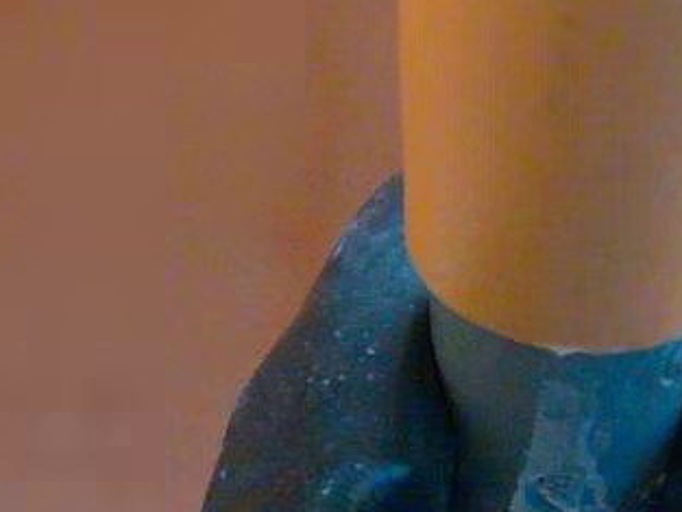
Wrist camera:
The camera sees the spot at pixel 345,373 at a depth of sixty-six millimetres.
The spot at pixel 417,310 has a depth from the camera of seventy millimetres.
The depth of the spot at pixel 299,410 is sixty-five millimetres.
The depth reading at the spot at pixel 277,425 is sixty-five millimetres.
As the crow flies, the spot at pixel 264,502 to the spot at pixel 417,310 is eighteen millimetres.
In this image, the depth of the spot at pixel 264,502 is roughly sixty-two millimetres.
